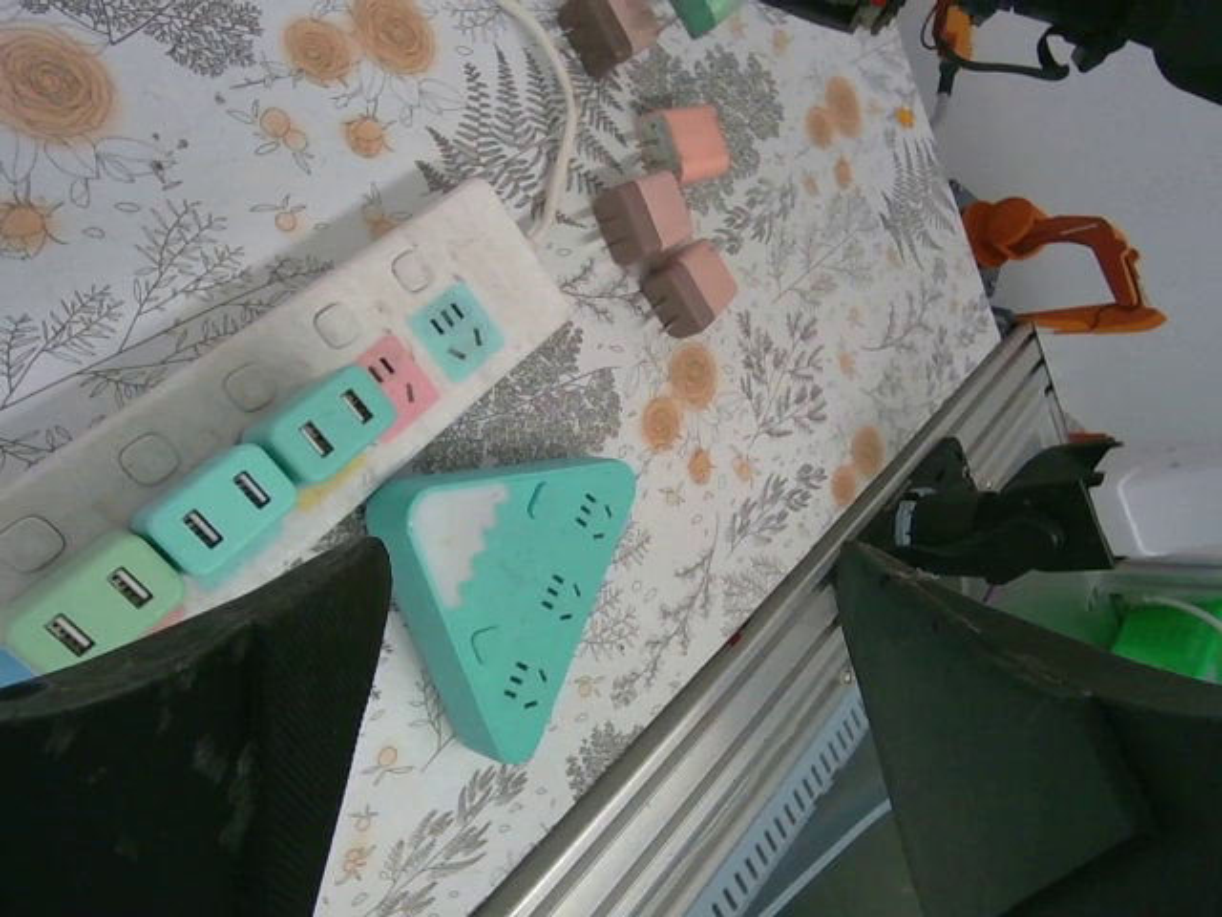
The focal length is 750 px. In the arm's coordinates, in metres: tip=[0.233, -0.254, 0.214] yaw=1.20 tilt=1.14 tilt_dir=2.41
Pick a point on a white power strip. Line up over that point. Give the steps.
White power strip: pixel (79, 495)
Spot straight below the gripper: (316, 561)
Gap right in the picture ≈ -0.086 m
Gap up in the picture ≈ 0.019 m
Picture right, in the arm's axes = (cos(yaw), sin(yaw)) = (cos(1.20), sin(1.20)) = (0.362, 0.932)
Picture up, in the arm's axes = (-sin(yaw), cos(yaw)) = (-0.932, 0.362)
Move = gap right × picture right + gap up × picture up = -0.086 × (0.362, 0.932) + 0.019 × (-0.932, 0.362) = (-0.049, -0.073) m
New position = tip + move = (0.233, -0.254) + (-0.049, -0.073) = (0.184, -0.327) m
Distance to move = √((-0.049)² + (-0.073)²) = 0.088 m
Lined up to begin with (within 0.02 m)? 0.088 ≥ 0.02, so no
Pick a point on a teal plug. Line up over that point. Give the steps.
Teal plug: pixel (337, 415)
Spot straight below the gripper: (316, 561)
Gap right in the picture ≈ -0.018 m (as if seen from straight overhead; perspective puts the point's pixel right of the landing spot)
Gap up in the picture ≈ 0.047 m
Picture right, in the arm's axes = (cos(yaw), sin(yaw)) = (cos(1.20), sin(1.20)) = (0.362, 0.932)
Picture up, in the arm's axes = (-sin(yaw), cos(yaw)) = (-0.932, 0.362)
Move = gap right × picture right + gap up × picture up = -0.018 × (0.362, 0.932) + 0.047 × (-0.932, 0.362) = (-0.050, 0.000) m
New position = tip + move = (0.233, -0.254) + (-0.050, 0.000) = (0.183, -0.254) m
Distance to move = √((-0.050)² + 0.000²) = 0.050 m
Lined up to begin with (within 0.02 m)? 0.050 ≥ 0.02, so no
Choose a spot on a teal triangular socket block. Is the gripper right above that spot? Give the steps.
Teal triangular socket block: pixel (503, 553)
Spot straight below the gripper: (316, 561)
Gap right in the picture ≈ 0.066 m
Gap up in the picture ≈ 0.004 m
Picture right, in the arm's axes = (cos(yaw), sin(yaw)) = (cos(1.20), sin(1.20)) = (0.362, 0.932)
Picture up, in the arm's axes = (-sin(yaw), cos(yaw)) = (-0.932, 0.362)
Move = gap right × picture right + gap up × picture up = 0.066 × (0.362, 0.932) + 0.004 × (-0.932, 0.362) = (0.020, 0.063) m
New position = tip + move = (0.233, -0.254) + (0.020, 0.063) = (0.253, -0.191) m
Distance to move = √(0.020² + 0.063²) = 0.066 m
Lined up (within 0.02 m)? 0.066 ≥ 0.02, so no
